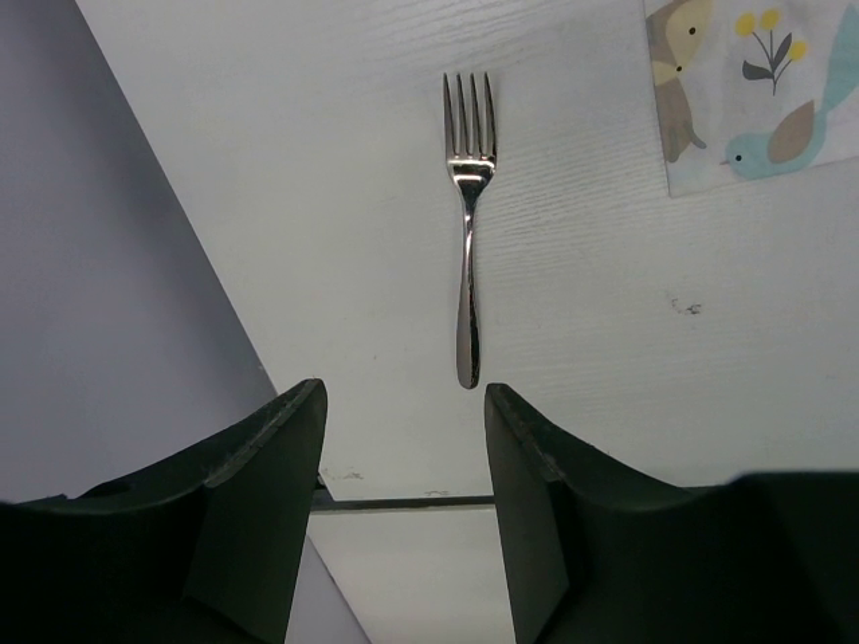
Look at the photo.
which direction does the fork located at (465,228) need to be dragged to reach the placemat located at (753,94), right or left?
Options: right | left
right

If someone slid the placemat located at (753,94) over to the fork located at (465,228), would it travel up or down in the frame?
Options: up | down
down

